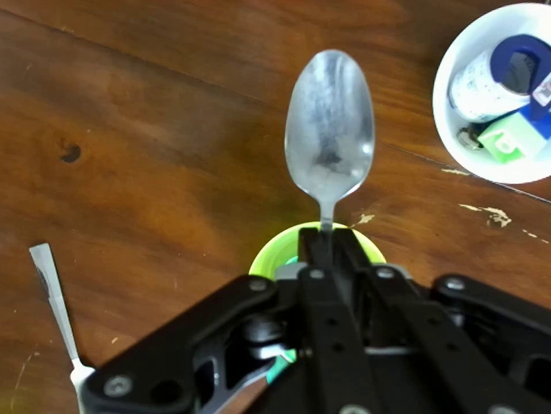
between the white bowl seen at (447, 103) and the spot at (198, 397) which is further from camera Probably the white bowl seen at (447, 103).
